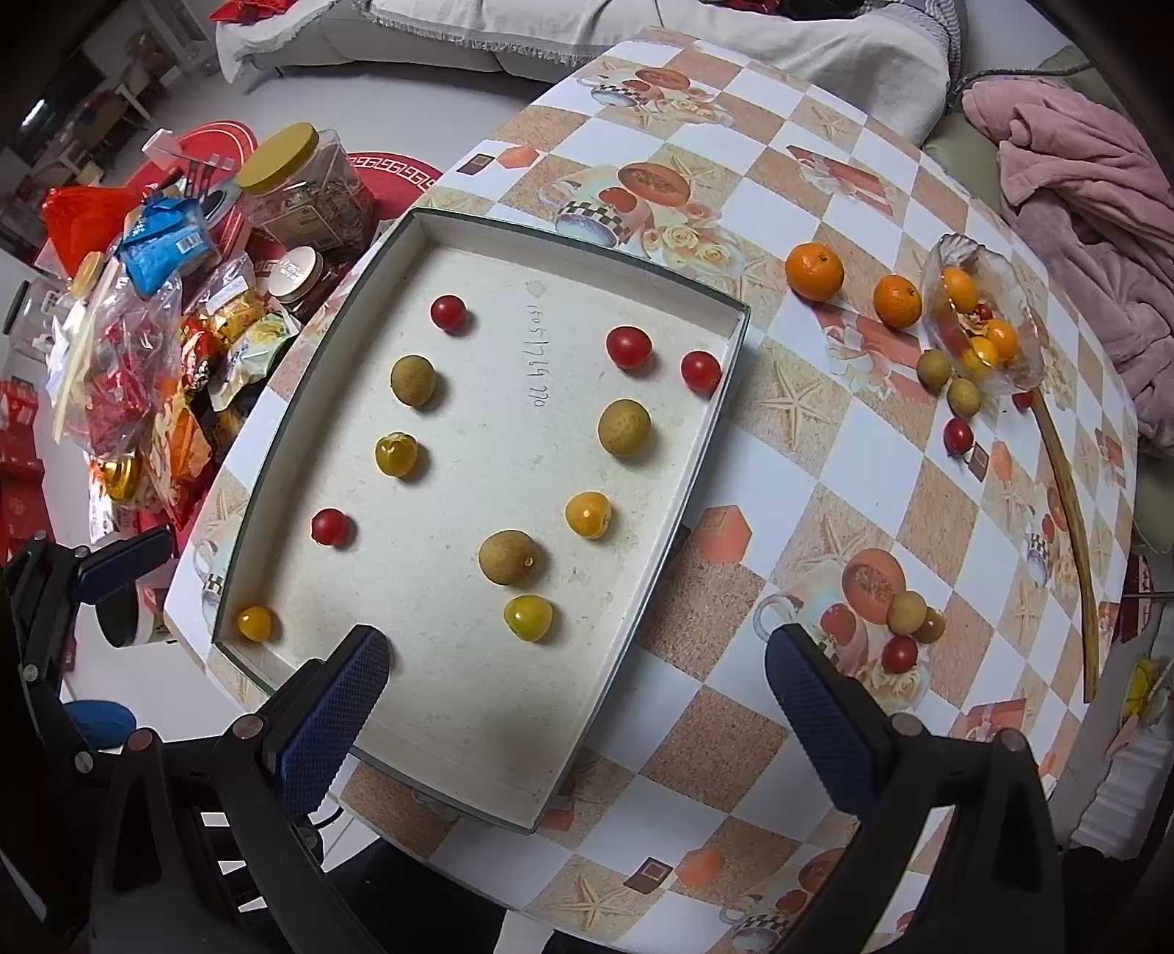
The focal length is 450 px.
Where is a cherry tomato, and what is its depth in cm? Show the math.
Location: (629, 346)
Edges: (611, 330), (644, 362)
Size in pixels = √((644 - 611)² + (362 - 330)²) = 46 px
Physical size ≈ 2.4 cm
Distance = focal length × physical size / size in pixels = 450 × 2.4 / 46 = 23.5 cm
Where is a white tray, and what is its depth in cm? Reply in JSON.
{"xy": [483, 717], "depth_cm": 21.4}
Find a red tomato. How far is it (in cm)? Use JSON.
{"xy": [899, 657], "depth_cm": 19.5}
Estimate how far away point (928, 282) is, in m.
0.210
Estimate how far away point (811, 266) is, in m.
0.215
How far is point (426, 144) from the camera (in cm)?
79.8
